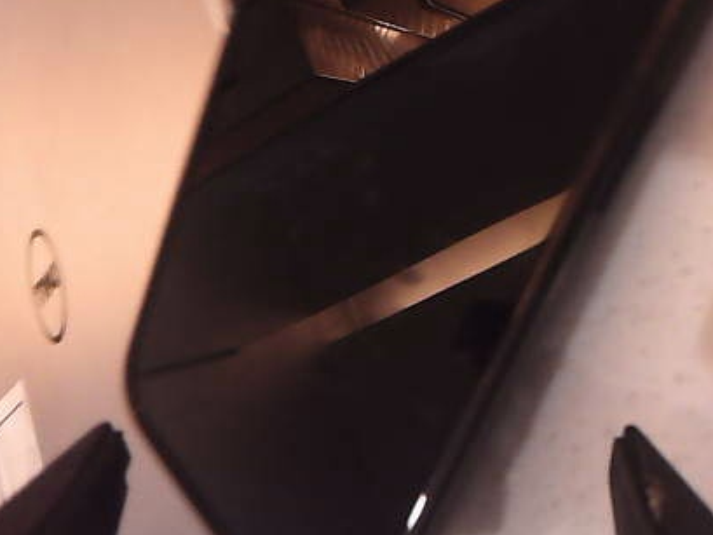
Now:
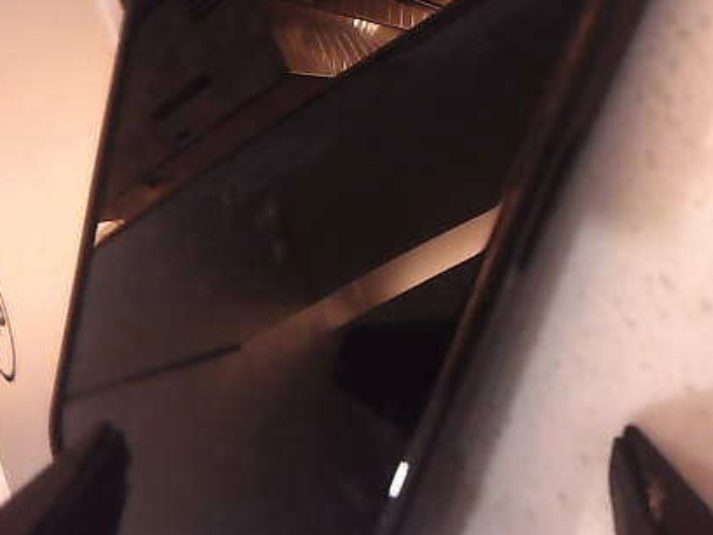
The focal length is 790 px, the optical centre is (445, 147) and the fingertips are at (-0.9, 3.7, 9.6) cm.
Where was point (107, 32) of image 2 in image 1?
[207, 8]
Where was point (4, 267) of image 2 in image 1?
[62, 231]
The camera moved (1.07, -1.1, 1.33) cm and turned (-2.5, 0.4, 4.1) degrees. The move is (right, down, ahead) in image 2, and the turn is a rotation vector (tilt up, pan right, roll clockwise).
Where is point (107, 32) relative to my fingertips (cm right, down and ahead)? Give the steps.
In image 1: (207, 8)
Lens distortion: small
With the camera's turn undone = (207, 8) rotated by (2.5, -0.4, -4.1) degrees = (188, -10)
Disparity in x = 188 - 107 = 81 px
Pixels from centre = 188 - 445 = -257 px
Depth = (focal length * move right - pixels from centre * move ahead) / disparity = (790 * 1.07 - (-257) * 1.33) / 81 = (845.3 - (-341.81)) / 81 = 1187.11 / 81 = 14.7 cm
Right of the camera = (x - centre x) * depth / focal length = (107 - 445) * 14.7 / 790 = -6.3 cm
Down from the camera = (y - centre y) * depth / focal length = (32 - 147) * 14.7 / 790 = -2.1 cm
From the fingertips = (right, down, depth) - fingertips = (-6.3, -2.1, 14.7) - (-0.9, 3.7, 9.6) = (-5.4, -5.8, 5.1) cm
Between the fingers? no
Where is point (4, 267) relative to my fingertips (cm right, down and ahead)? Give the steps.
In image 1: (62, 231)
Lens distortion: small
With the camera's turn undone = (62, 231) rotated by (2.5, -0.4, -4.1) degrees = (63, 224)
Disparity in x = 63 - 4 = 59 px
Pixels from centre = 63 - 445 = -382 px
Depth = (focal length * move right - pixels from centre * move ahead) / disparity = (790 * 1.07 - (-382) * 1.33) / 59 = (845.3 - (-508.06)) / 59 = 1353.36 / 59 = 22.9 cm
Right of the camera = (x - centre x) * depth / focal length = (4 - 445) * 22.9 / 790 = -12.8 cm
Down from the camera = (y - centre y) * depth / focal length = (267 - 147) * 22.9 / 790 = 3.5 cm
From the fingertips = (right, down, depth) - fingertips = (-12.8, 3.5, 22.9) - (-0.9, 3.7, 9.6) = (-11.9, -0.2, 13.3) cm
Between the fingers? no
